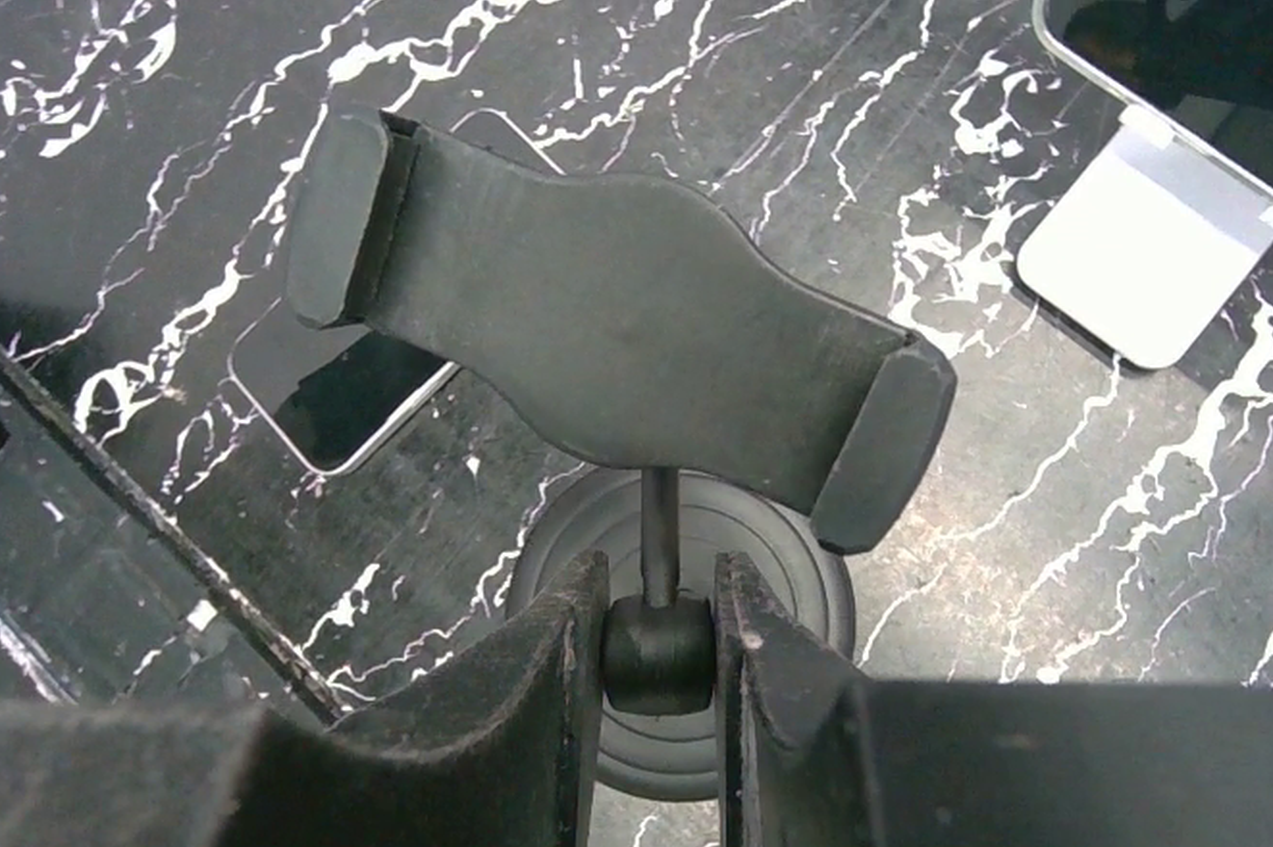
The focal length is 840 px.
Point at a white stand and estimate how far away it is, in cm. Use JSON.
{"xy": [1160, 230], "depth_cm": 29.4}
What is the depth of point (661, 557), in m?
0.133
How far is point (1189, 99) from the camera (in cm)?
23.7
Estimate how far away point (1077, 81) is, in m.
0.312
